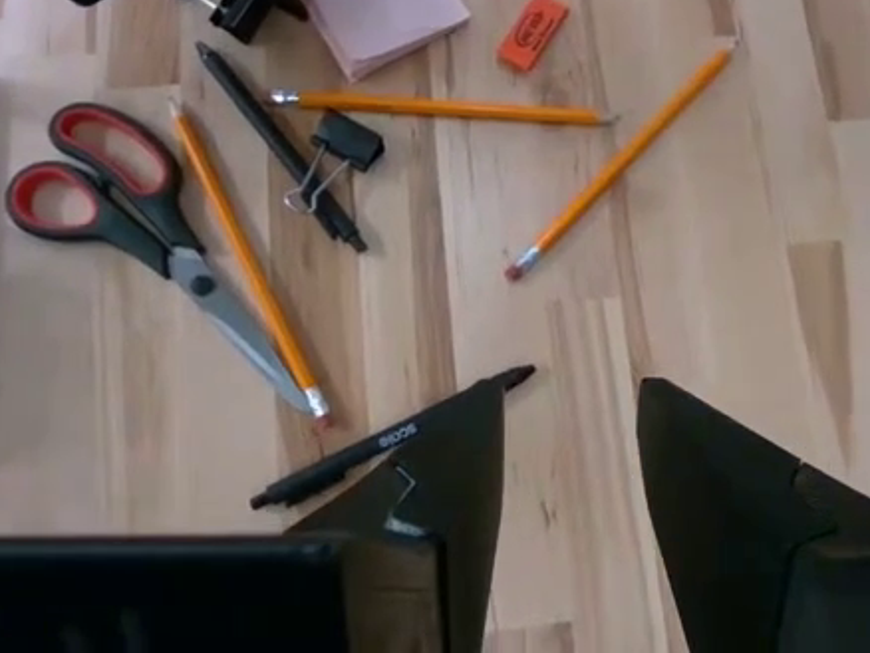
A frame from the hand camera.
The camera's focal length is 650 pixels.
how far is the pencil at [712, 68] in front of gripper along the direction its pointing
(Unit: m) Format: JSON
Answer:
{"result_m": 0.292}
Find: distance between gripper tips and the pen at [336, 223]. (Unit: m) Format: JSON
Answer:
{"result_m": 0.250}
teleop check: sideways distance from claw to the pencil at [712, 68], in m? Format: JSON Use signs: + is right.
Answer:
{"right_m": 0.095}
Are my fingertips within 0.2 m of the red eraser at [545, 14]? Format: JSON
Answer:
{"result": false}
